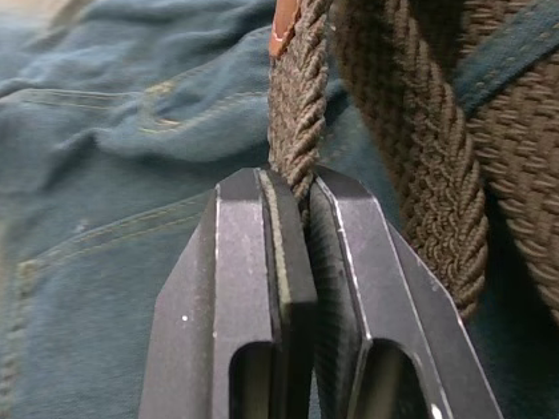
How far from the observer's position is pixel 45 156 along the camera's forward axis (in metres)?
0.25

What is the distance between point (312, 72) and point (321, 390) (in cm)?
5.1

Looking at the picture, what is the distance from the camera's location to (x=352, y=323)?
6.3 cm

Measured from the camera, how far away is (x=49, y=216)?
24.2 cm

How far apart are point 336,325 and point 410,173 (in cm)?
5.8

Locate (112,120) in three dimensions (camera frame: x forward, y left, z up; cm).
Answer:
(23.8, 7.9, 4.2)

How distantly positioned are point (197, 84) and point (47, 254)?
10.3 cm

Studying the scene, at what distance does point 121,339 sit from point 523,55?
16.2cm

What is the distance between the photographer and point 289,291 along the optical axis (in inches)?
2.53

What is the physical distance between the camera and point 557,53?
0.394 feet

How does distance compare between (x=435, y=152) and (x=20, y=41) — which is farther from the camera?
(x=20, y=41)

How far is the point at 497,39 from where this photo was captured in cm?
12.6

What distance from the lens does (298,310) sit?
0.208ft

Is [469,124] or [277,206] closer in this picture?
[277,206]

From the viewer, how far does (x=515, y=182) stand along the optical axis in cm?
11.9

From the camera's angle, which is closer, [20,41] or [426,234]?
[426,234]

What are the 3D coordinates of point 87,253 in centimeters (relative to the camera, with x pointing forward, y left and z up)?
(22.3, 8.4, -1.9)

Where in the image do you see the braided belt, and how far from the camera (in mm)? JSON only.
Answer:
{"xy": [517, 129], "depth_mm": 121}
